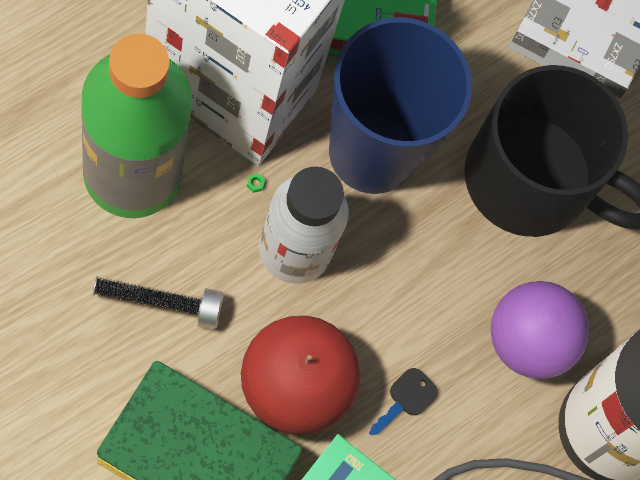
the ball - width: 6 centimetres
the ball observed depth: 96 centimetres
